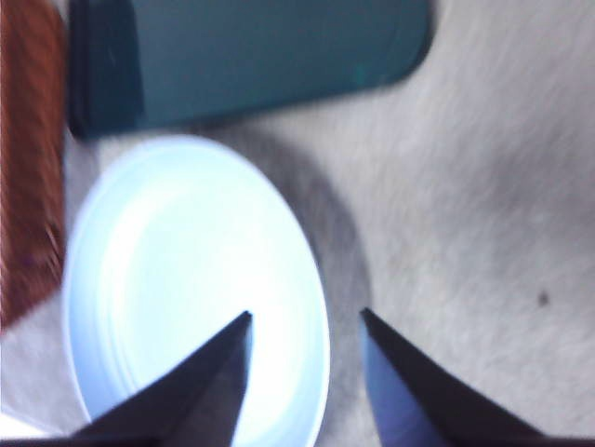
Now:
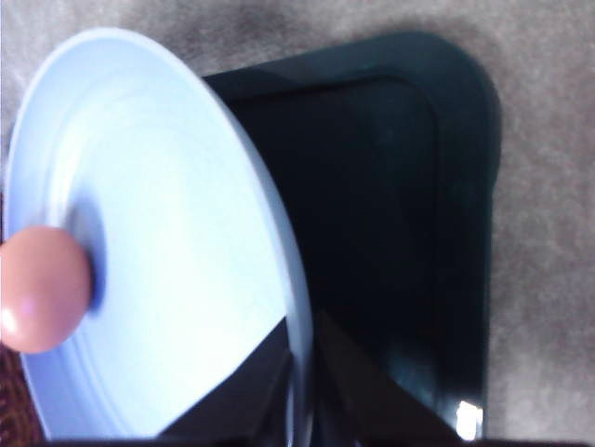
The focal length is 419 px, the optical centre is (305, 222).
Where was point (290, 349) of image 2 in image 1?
on the gripper
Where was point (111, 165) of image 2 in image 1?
out of view
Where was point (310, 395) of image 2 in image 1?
on the gripper
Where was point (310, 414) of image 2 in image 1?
on the gripper
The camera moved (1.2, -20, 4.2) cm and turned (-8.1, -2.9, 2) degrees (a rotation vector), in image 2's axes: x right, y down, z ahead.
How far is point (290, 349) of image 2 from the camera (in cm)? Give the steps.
Match in image 1: it moves with the camera, so can't triangulate
Depth by eye ≈ 9.6 cm
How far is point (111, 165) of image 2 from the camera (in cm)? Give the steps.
Match in image 1: out of view, so can't triangulate
Depth by eye ≈ 18.0 cm
